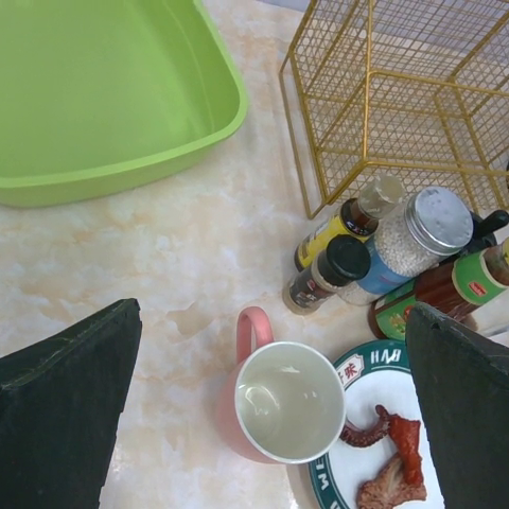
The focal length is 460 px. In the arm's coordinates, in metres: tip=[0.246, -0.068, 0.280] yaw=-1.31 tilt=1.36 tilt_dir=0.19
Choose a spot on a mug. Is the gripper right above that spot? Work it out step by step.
Mug: at (281, 403)
Where the gripper would land: (163, 419)
Error right in the picture: about 0.096 m
Error up in the picture: about 0.016 m
Picture right, in the arm's axes = (cos(yaw), sin(yaw)) = (cos(-1.31), sin(-1.31)) = (0.258, -0.966)
Picture up, in the arm's axes = (-sin(yaw), cos(yaw)) = (0.966, 0.258)
Move = error right * picture right + error up * picture up = 0.096 * (0.258, -0.966) + 0.016 * (0.966, 0.258) = (0.040, -0.089) m
Goal = tip + move = (0.246, -0.068) + (0.040, -0.089) = (0.286, -0.157) m
Distance to move = sqrt(0.040^2 + (-0.089)^2) = 0.098 m
Lined up (within 0.02 m)? 0.098 >= 0.02, so no
